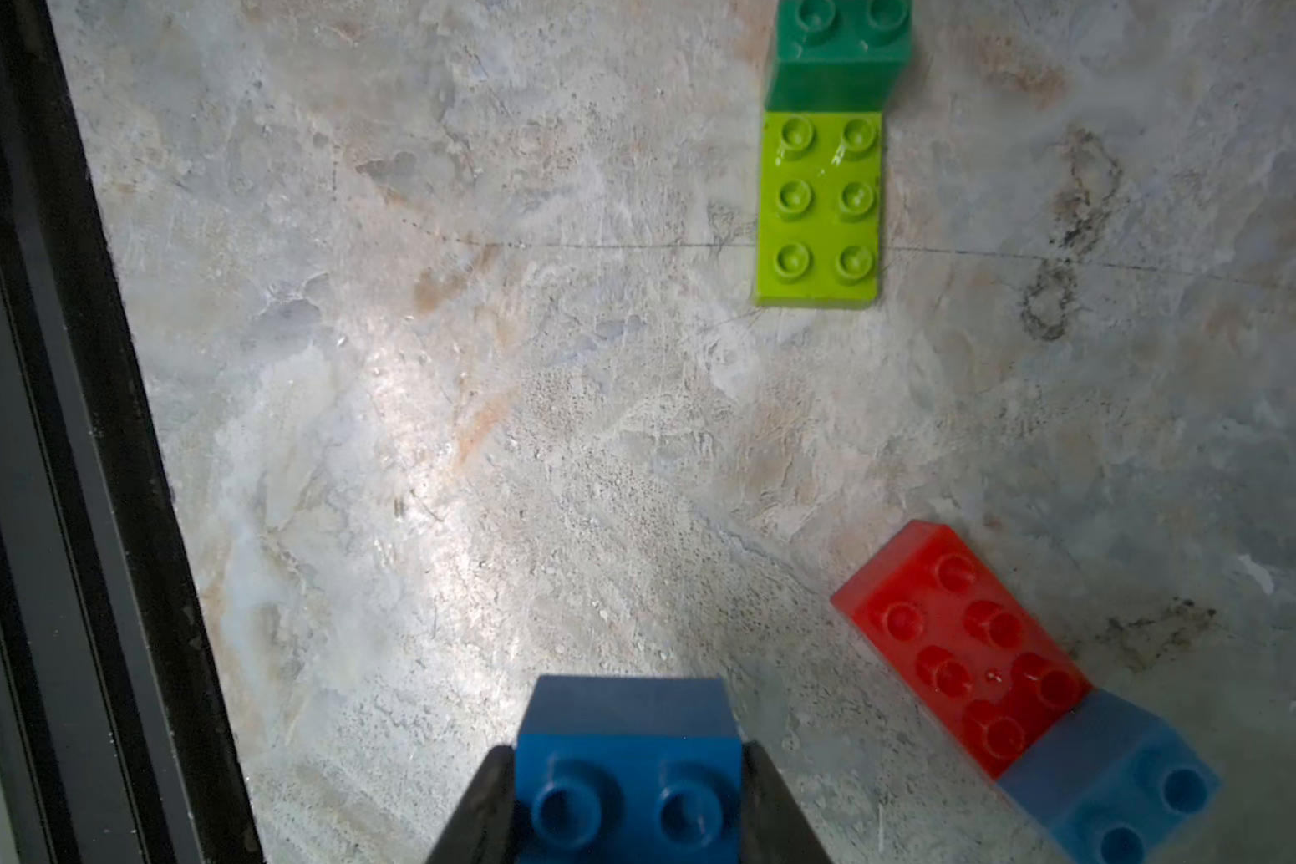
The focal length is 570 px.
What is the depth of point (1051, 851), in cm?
14.7
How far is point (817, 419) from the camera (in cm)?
15.6
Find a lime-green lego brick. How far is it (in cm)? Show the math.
Location: (820, 148)
Opposite edges: (816, 306), (821, 113)
Span in pixels = √((821 − 816)² + (306 − 113)²) = 193 px
Physical span ≈ 5.1 cm
Distance from the camera = focal length × physical span ÷ span in pixels = 570 × 5.1 ÷ 193 = 15.1 cm
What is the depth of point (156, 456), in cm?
17.9
